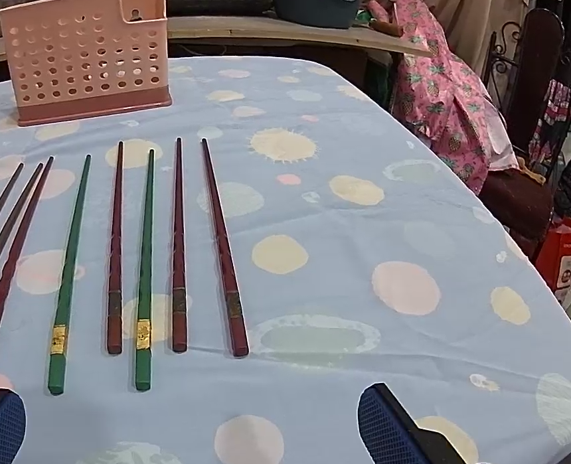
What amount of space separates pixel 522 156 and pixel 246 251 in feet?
4.508

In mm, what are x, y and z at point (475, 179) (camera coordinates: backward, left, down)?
(-1046, -530, -152)

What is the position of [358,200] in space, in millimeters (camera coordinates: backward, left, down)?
(-325, -59, -25)

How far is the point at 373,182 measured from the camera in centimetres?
35.2

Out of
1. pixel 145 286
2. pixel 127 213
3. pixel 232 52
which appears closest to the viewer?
pixel 145 286

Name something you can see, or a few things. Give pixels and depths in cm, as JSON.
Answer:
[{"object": "pink perforated utensil holder", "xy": [89, 55], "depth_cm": 38.2}]

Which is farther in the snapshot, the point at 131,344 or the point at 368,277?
the point at 368,277

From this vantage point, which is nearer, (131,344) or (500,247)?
(131,344)

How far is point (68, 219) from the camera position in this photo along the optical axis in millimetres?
267

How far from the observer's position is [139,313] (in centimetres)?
20.3

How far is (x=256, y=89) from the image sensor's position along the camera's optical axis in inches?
20.52

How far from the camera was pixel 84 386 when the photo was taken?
0.553ft

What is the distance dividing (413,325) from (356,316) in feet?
0.116

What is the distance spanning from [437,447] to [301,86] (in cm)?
53.3

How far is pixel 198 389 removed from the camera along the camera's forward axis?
0.587ft

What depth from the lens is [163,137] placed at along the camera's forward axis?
0.380 meters

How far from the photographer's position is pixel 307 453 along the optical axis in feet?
0.526

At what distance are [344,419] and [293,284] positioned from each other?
0.293ft
